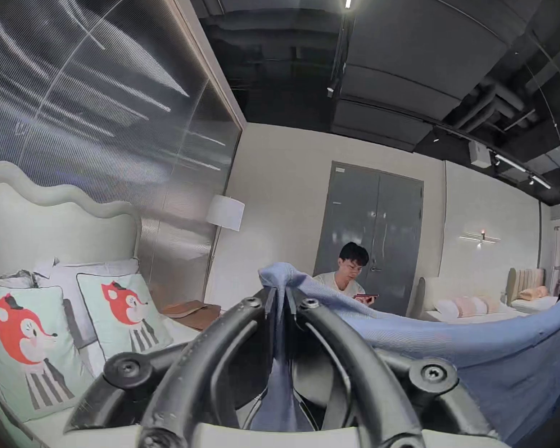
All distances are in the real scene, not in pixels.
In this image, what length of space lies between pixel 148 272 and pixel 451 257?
3.761m

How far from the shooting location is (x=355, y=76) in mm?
1542

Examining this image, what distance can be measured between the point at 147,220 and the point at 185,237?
62.0 cm

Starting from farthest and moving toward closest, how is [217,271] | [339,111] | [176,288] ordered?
[217,271] → [339,111] → [176,288]

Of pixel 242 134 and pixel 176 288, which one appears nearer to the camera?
pixel 176 288

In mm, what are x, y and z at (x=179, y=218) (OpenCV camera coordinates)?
(-954, -33, 1791)

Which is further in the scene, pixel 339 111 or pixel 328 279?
pixel 339 111

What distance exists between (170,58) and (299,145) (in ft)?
6.690

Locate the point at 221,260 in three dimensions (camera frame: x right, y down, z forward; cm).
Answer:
(-78.7, 50.0, 266.0)

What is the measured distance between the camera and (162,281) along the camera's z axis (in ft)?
5.365

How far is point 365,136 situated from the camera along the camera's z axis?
8.375ft

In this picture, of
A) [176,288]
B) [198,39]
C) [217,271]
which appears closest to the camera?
[198,39]

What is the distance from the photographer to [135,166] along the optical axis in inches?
44.13

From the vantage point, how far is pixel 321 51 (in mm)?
2025

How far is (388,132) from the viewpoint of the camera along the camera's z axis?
7.750ft

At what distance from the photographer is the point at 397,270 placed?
247.2 cm

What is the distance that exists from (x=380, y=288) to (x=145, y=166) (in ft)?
9.590

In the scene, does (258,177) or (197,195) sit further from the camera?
(258,177)

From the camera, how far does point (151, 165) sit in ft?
4.191

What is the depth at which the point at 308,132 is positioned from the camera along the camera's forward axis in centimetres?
274.6

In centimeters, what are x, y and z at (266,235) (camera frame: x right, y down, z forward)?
(-17.0, 15.5, 265.4)

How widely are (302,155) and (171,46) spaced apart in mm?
2109

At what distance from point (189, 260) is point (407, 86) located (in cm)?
289.2
